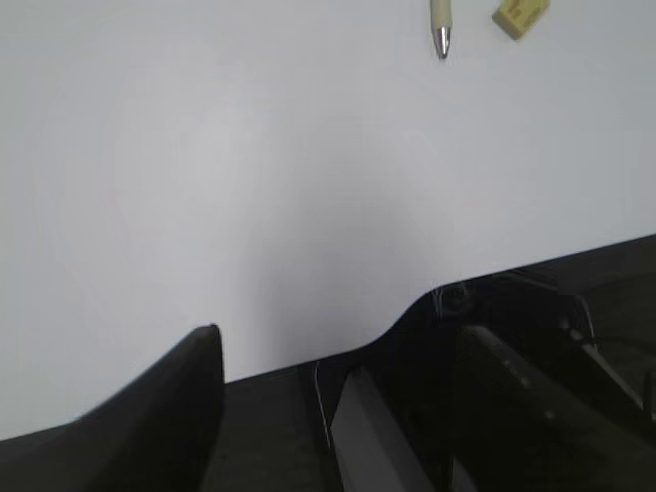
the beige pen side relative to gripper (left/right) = right
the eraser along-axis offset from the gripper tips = 22 cm
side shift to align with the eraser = right by 11 cm
